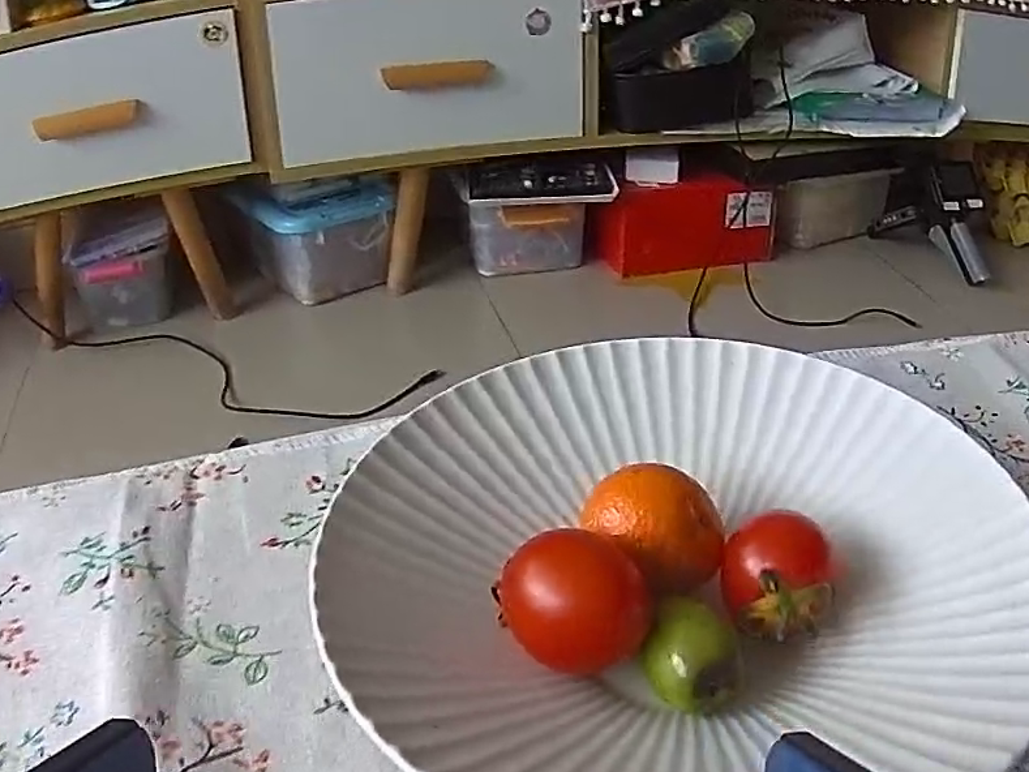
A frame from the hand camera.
After flipping this image so left swaps with right, is the green fruit near (693, 657) on the right or left?
Left.
Moving the smaller tomato near (777, 566) away from the photo's centre by pulling: which side is the puller on, left or right?
Right.
If you kept only the pixel columns with index above width / 2, would the green fruit near (693, 657) still be visible?
Yes.
In a selfie-style mirrored version of this photo, is the smaller tomato near (777, 566) on the right side?
No.
